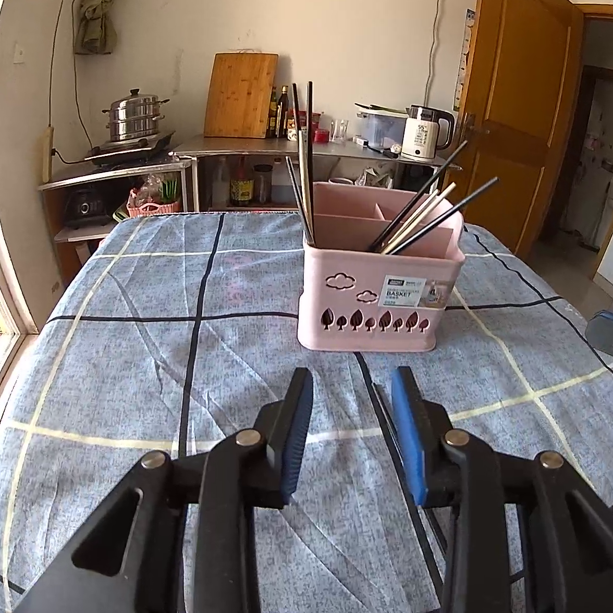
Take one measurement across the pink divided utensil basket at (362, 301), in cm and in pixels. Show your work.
True size ≈ 13.5 cm
Edge pixels: (304, 264), (456, 279)
Apparent size = √((456 − 304)² + (279 − 264)²) = 153 px
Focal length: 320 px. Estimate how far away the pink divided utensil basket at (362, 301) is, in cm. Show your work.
Distance from the camera = focal length × true size ÷ apparent size = 320 × 13.5 ÷ 153 = 28.2 cm
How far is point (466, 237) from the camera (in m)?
0.603
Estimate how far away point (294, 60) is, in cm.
121.9
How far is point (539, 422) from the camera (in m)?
0.252
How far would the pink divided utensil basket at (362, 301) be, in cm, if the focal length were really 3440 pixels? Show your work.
Distance from the camera = focal length × true size ÷ apparent size = 3440 × 13.5 ÷ 153 = 303.5 cm
